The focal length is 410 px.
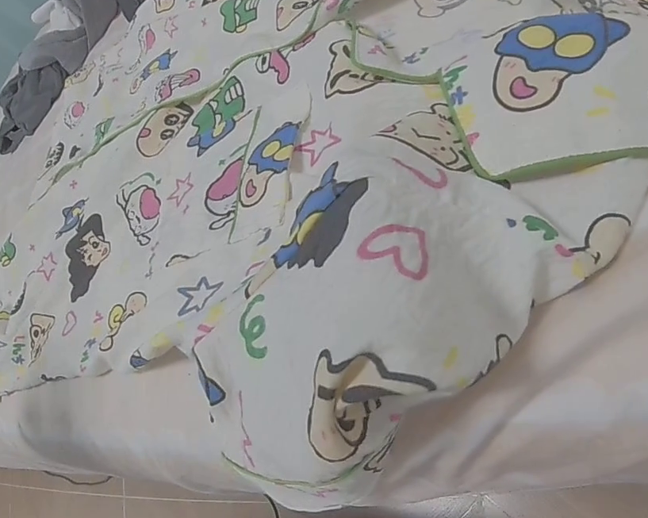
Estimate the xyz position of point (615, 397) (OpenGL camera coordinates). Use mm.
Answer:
(92, -40, -104)

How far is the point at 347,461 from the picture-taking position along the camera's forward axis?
99 millimetres

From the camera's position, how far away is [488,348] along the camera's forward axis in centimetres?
10.9

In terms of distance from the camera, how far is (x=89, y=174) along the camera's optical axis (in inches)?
13.73

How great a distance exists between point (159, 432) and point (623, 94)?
0.857ft

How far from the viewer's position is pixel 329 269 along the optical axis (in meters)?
0.114

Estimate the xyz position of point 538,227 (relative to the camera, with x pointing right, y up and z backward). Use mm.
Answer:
(66, 12, -120)

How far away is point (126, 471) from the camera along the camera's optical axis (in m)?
0.253

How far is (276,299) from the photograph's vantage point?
13.5cm

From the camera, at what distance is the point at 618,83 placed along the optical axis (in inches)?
4.81

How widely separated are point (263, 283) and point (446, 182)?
72 millimetres

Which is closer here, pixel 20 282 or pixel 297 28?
pixel 297 28

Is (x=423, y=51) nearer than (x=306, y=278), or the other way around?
(x=306, y=278)

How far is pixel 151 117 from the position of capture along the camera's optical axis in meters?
0.316

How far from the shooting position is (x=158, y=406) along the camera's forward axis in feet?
0.683

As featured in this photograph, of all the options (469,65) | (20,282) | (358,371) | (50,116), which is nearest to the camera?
(358,371)

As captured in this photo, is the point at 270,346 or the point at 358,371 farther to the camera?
the point at 270,346

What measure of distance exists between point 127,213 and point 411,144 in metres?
0.218

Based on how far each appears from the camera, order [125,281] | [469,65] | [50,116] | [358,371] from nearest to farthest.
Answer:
[358,371] < [469,65] < [125,281] < [50,116]

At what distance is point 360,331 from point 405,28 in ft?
0.667

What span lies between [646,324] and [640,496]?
1.445 ft

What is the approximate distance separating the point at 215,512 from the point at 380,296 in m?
0.754

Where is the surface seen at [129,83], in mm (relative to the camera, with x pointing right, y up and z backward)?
(-196, 181, -401)
